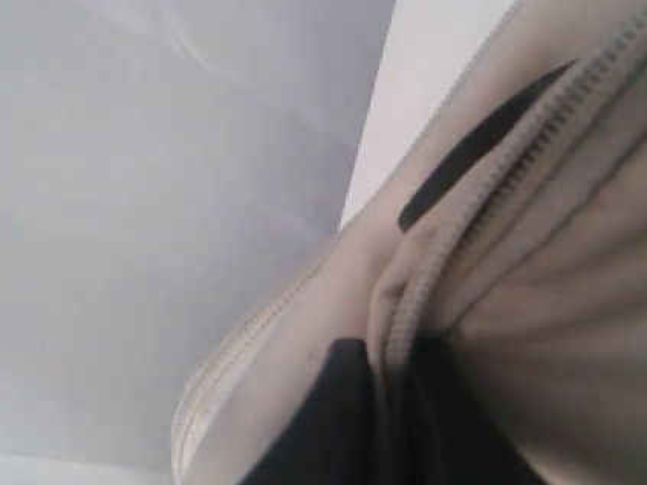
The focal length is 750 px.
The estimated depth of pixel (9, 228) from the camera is 15.0 inches.
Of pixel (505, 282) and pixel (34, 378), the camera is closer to pixel (505, 282).
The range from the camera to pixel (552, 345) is 4.8 inches.
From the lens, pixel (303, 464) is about 3.3 inches away.
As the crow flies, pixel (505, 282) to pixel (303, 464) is 2.1 inches.
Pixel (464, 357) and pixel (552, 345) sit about 0.6 inches from each other.
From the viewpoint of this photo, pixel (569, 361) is 4.8 inches away.
